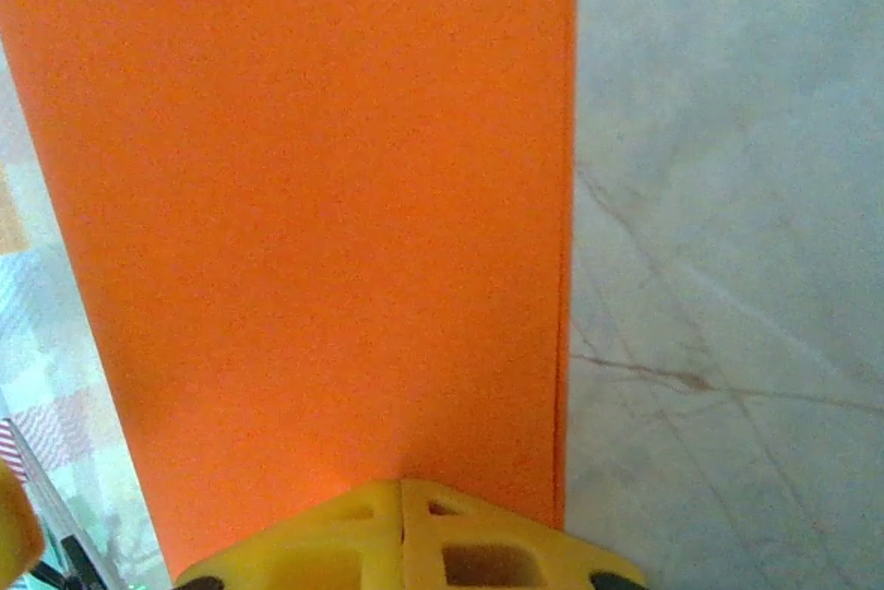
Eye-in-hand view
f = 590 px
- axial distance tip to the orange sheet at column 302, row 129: 1.0 cm
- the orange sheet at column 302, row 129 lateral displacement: left by 1.4 cm
